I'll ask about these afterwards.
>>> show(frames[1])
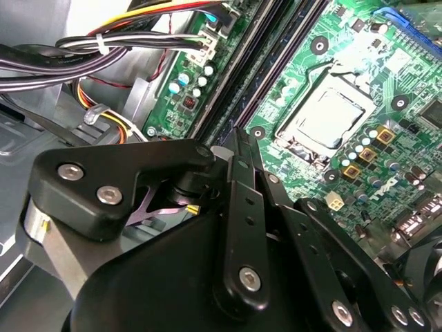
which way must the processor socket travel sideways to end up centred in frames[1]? Left.
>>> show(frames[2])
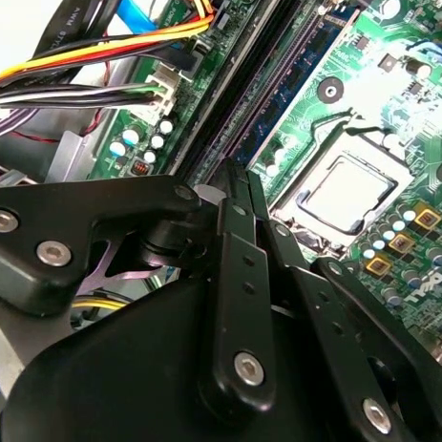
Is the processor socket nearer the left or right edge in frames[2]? Right.
